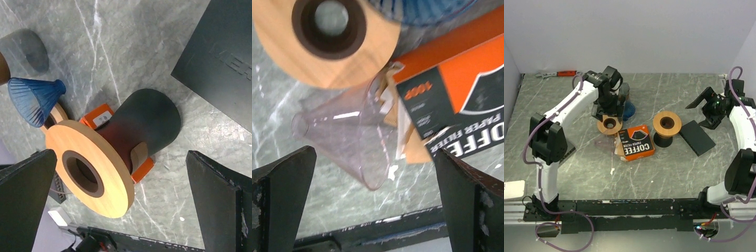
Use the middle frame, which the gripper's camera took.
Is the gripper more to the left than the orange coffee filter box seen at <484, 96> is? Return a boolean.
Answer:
true
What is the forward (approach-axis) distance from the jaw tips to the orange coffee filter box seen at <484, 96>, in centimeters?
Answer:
7.9
